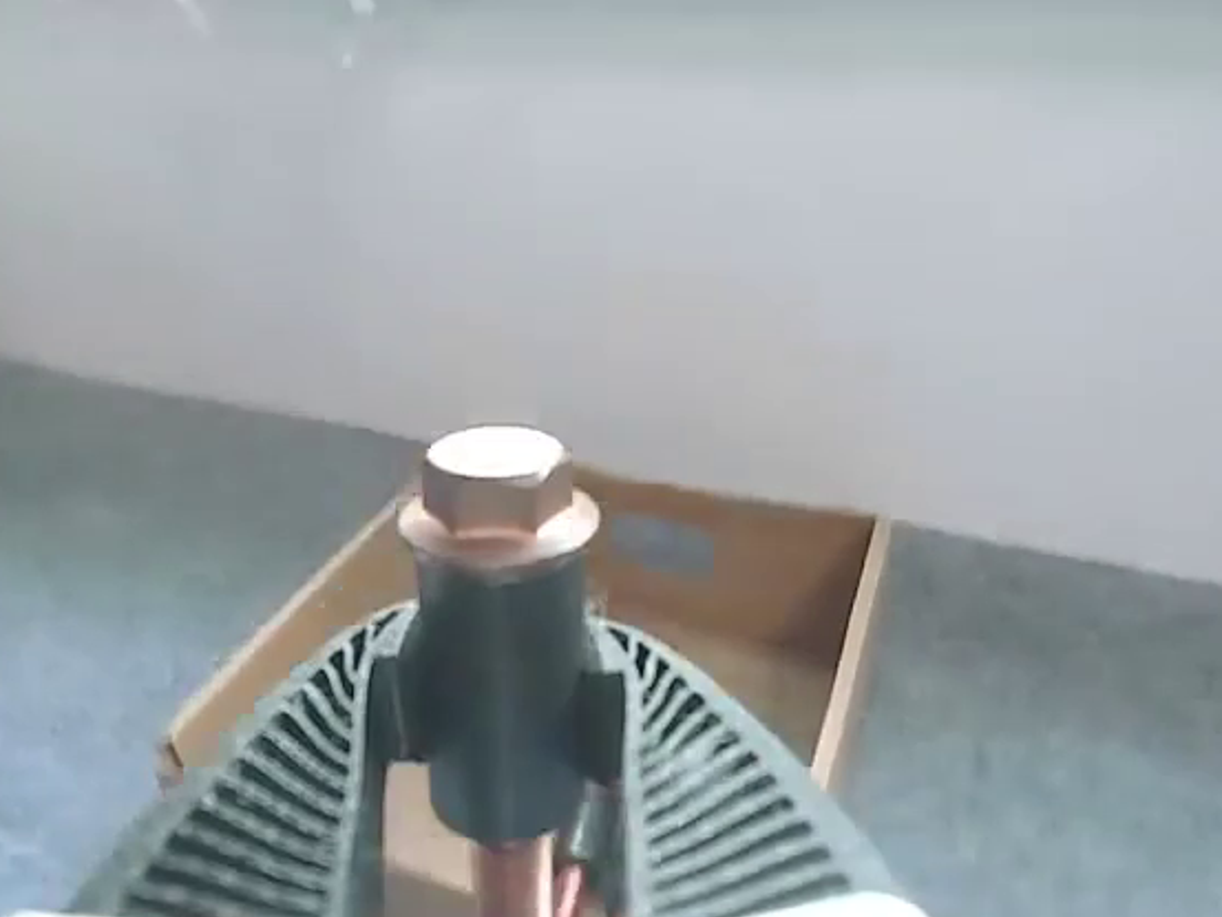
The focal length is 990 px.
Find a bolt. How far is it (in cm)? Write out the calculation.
Position in the image: (498, 489)
Edges: (420, 482), (571, 482)
Size in the image = 571 - 420 = 151 px
Real size ≈ 1.7 cm
Distance = focal length · real size / size in the image = 990 · 1.7 / 151 = 11.1 cm
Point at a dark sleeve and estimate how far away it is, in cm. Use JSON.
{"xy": [493, 705], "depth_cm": 11.0}
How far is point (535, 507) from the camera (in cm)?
10.8
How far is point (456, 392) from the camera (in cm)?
57.4
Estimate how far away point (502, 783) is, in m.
0.114
